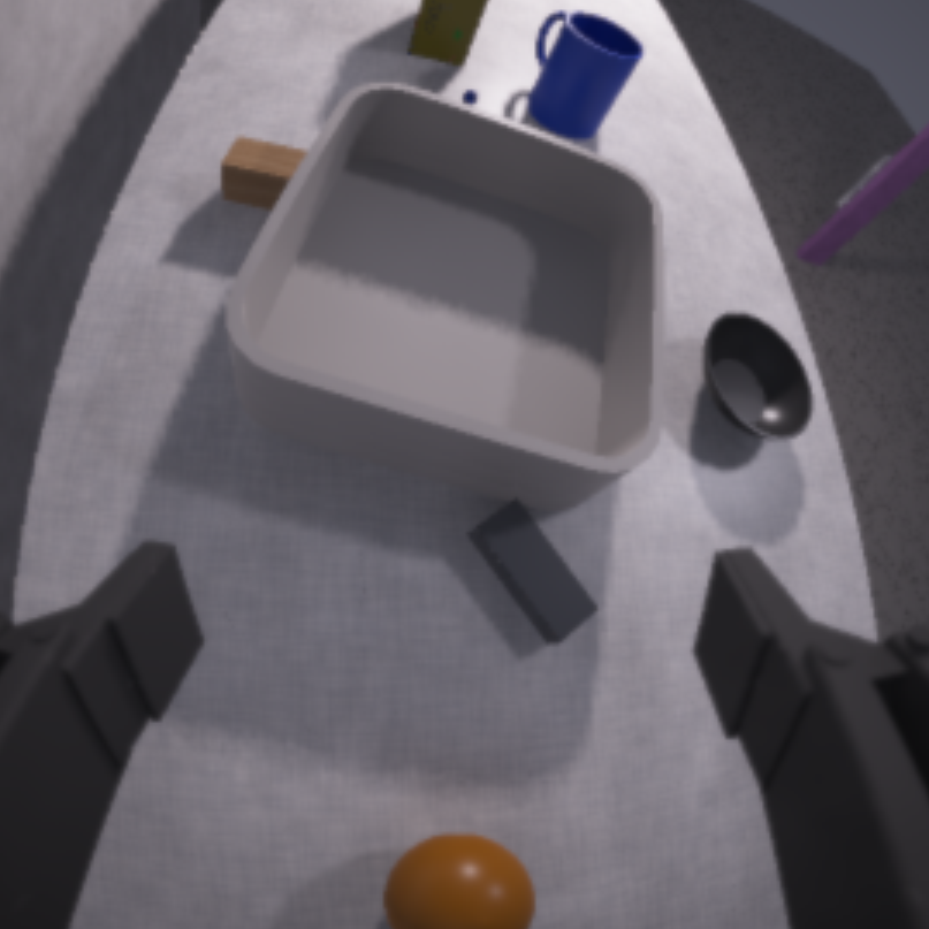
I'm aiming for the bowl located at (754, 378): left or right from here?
Right.
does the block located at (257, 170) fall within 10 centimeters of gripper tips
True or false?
False.
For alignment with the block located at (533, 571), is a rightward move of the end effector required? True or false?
True.
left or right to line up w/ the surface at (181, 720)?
Left.
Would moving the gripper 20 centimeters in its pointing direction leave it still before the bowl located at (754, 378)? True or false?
True.
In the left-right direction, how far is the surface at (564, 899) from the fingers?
Right by 0.046 meters.
